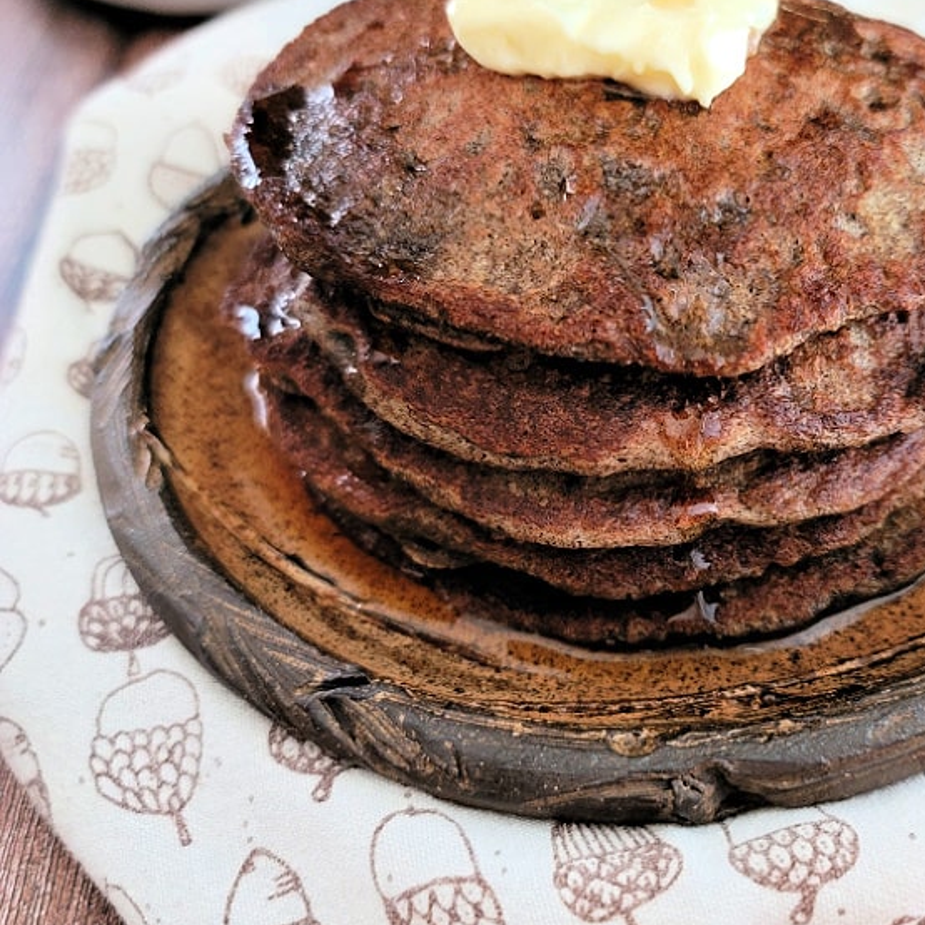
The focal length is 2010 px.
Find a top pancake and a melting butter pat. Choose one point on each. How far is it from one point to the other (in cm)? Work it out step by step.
Top pancake: at (638, 186), depth ≈ 27.6 cm
Melting butter pat: at (615, 15), depth ≈ 28.5 cm
Offset in the image plane ≈ 2.5 cm
Depth offset = 28.5 - 27.6 = 0.9 cm
Total distance = √(offset in the image plane² + depth offset²) = √(2.5² + 0.9²) = 2.7 cm
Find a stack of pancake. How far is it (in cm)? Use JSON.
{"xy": [638, 319], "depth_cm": 26.7}
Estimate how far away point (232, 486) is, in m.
0.309
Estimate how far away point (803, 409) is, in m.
0.276
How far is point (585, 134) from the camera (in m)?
0.282
